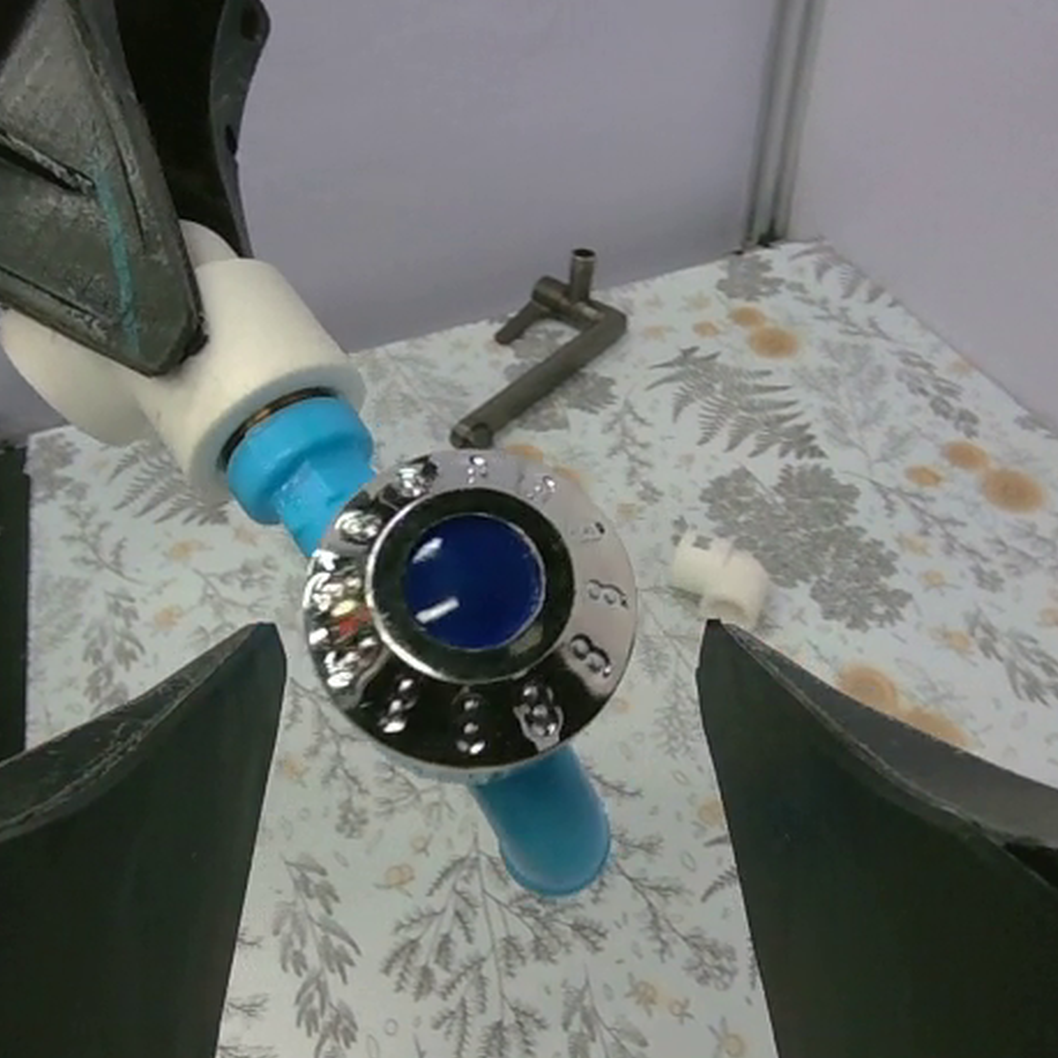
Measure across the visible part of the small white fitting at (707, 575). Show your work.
Actual size ≈ 5.8 cm
Opposite edges: (670, 565), (768, 592)
Size in the image = √((768 - 670)² + (592 - 565)²) = 102 px
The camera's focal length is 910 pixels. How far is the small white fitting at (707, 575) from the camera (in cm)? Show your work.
Depth = focal length × actual size / size in the image = 910 × 5.8 / 102 = 51.7 cm
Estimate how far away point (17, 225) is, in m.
0.158
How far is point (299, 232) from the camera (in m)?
0.732
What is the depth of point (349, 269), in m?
0.771
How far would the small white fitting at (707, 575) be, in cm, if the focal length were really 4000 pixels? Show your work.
Depth = focal length × actual size / size in the image = 4000 × 5.8 / 102 = 227.5 cm
